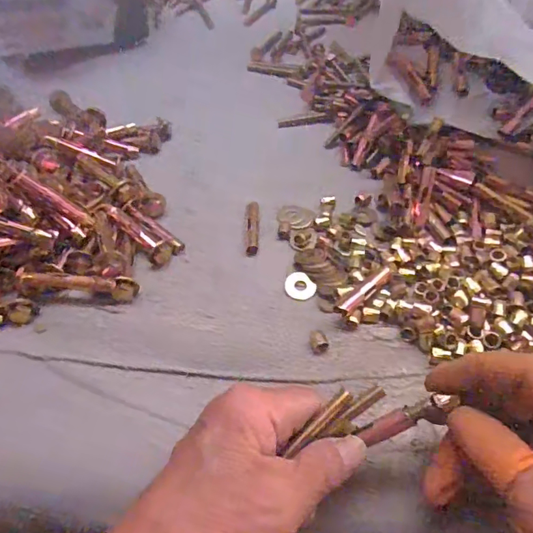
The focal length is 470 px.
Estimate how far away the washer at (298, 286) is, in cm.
31.7
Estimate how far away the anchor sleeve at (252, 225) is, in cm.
34.8
